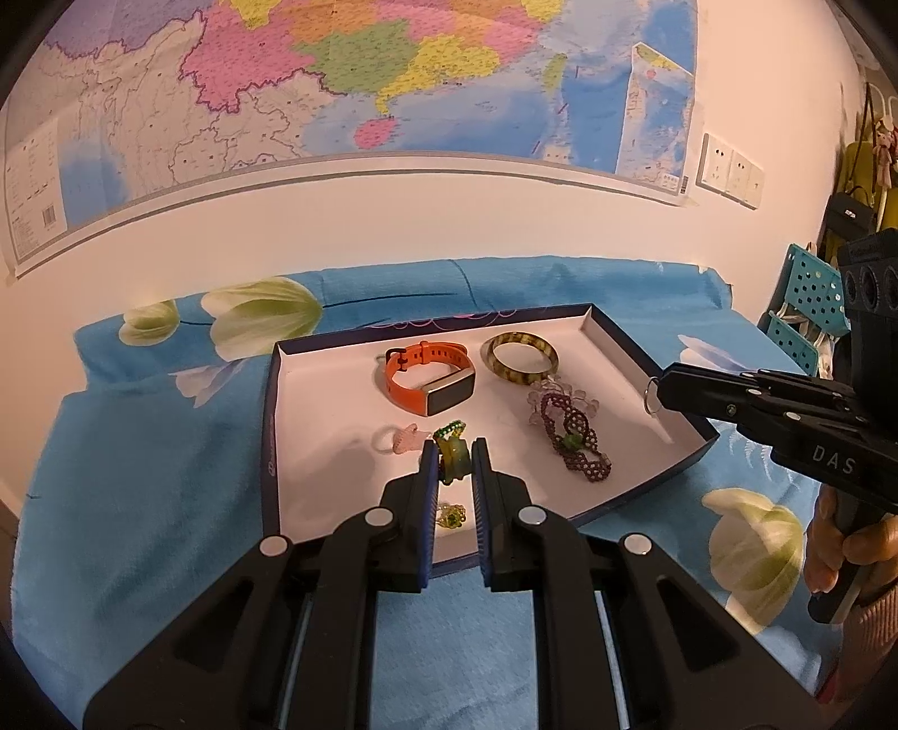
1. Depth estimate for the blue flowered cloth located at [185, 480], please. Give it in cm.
about 17.0 centimeters
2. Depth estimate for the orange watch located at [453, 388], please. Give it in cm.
about 23.8 centimeters
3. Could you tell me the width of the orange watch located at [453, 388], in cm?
about 6.3 centimeters
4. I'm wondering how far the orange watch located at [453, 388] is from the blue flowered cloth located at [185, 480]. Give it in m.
about 0.201 meters
